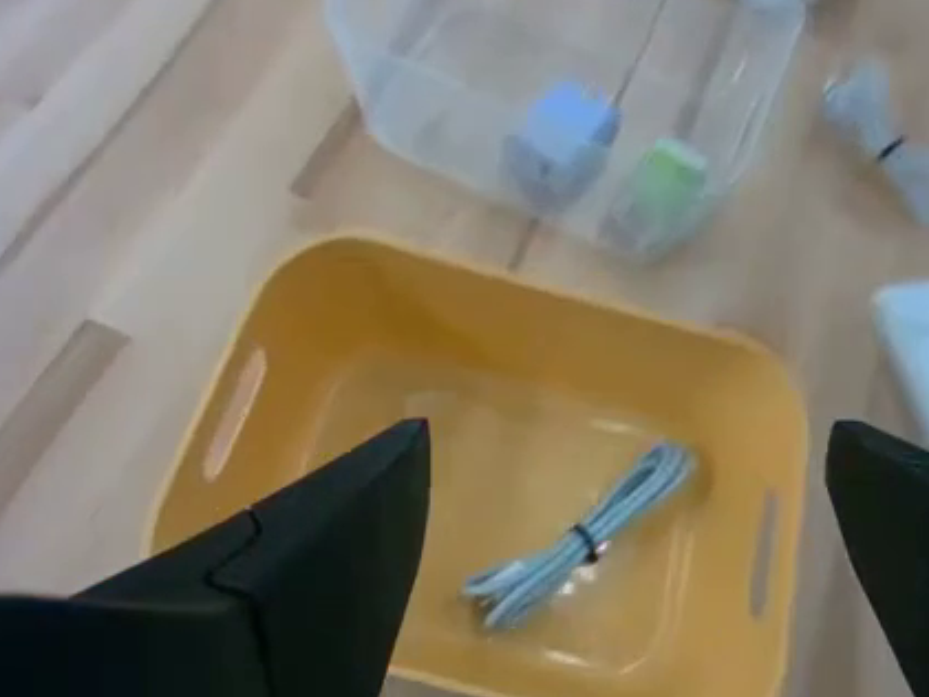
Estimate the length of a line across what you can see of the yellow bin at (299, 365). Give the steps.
Physical size ~ 20.8 cm
Opposite edges: (201, 410), (794, 567)
Size in the image = sqrt((794 - 201)**2 + (567 - 410)**2) = 613 px
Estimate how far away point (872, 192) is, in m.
0.409
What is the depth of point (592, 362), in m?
0.304
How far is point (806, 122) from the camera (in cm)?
42.2
